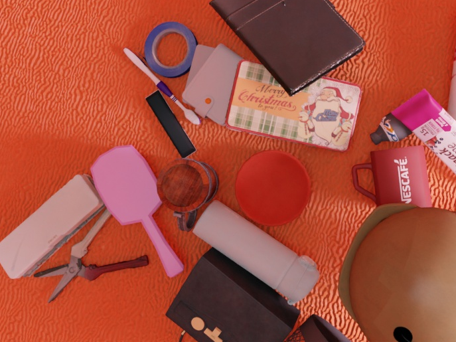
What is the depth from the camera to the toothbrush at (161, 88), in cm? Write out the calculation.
Opposite edges: (123, 49), (199, 124)
Physical span across the view ~ 18.1 cm
Span in the image = sqrt((199 - 123)**2 + (124 - 49)**2) = 107 px
Focal length ~ 610 px
Depth = focal length * physical span / span in the image = 610 * 18.1 / 107 = 103.2 cm
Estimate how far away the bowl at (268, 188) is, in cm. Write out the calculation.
Opposite edges: (235, 188), (311, 188)
Physical span across the view ~ 12.3 cm
Span in the image = 311 - 235 = 76 px
Depth = focal length * physical span / span in the image = 610 * 12.3 / 76 = 98.7 cm
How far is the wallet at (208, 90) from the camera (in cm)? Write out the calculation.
Opposite edges: (221, 44), (201, 117)
Physical span across the view ~ 12.6 cm
Span in the image = sqrt((221 - 201)**2 + (117 - 44)**2) = 76 px
Depth = focal length * physical span / span in the image = 610 * 12.6 / 76 = 101.1 cm
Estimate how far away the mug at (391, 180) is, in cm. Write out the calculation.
Opposite edges: (352, 178), (428, 178)
Physical span across the view ~ 11.9 cm
Span in the image = 428 - 352 = 76 px
Depth = focal length * physical span / span in the image = 610 * 11.9 / 76 = 95.5 cm
